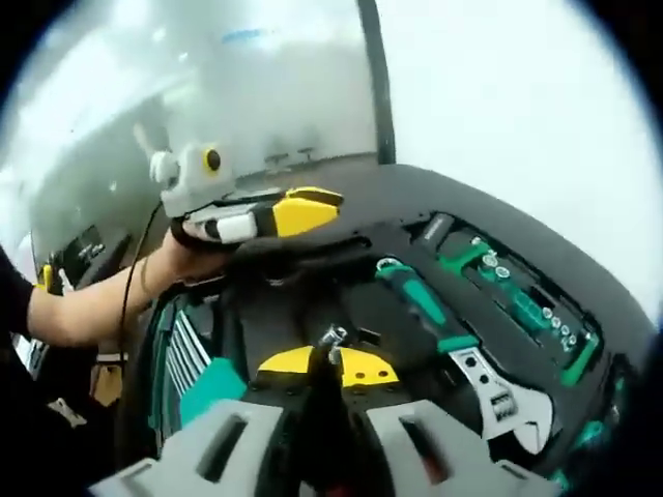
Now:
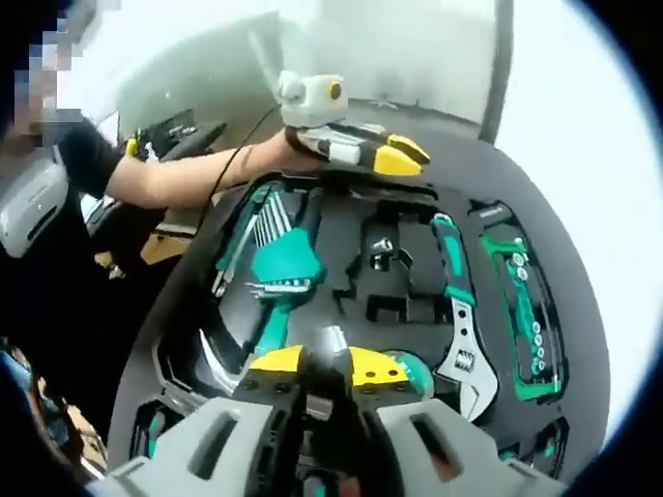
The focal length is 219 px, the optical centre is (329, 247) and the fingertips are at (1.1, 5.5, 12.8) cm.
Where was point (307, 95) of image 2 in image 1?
[181, 172]
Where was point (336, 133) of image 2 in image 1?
[224, 208]
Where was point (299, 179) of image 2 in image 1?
[205, 284]
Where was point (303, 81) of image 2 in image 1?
[177, 159]
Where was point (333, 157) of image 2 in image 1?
[227, 239]
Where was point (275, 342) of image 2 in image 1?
out of view
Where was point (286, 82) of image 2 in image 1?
[158, 163]
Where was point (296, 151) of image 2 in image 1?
[191, 249]
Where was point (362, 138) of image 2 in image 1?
[254, 203]
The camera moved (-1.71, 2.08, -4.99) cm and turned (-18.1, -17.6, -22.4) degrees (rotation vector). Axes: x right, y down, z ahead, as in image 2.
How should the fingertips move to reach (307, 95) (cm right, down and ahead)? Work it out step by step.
Match in image 1: (181, 172)
Lens distortion: too large to triangulate
Estimated depth: about 20.8 cm
Right of the camera: about -2.6 cm
Down from the camera: about -17.5 cm
From the fingertips = (right, down, depth) - fingertips = (-2.6, -17.5, 20.8) - (1.1, 5.5, 12.8) = (-3.7, -23.0, 8.0) cm
Between the fingers? no
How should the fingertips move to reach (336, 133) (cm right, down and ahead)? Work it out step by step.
Match in image 1: (224, 208)
Lens distortion: too large to triangulate
Estimated depth: about 23.0 cm
Right of the camera: about 0.8 cm
Down from the camera: about -13.3 cm
From the fingertips = (right, down, depth) - fingertips = (0.8, -13.3, 23.0) - (1.1, 5.5, 12.8) = (-0.3, -18.8, 10.2) cm
Between the fingers? no
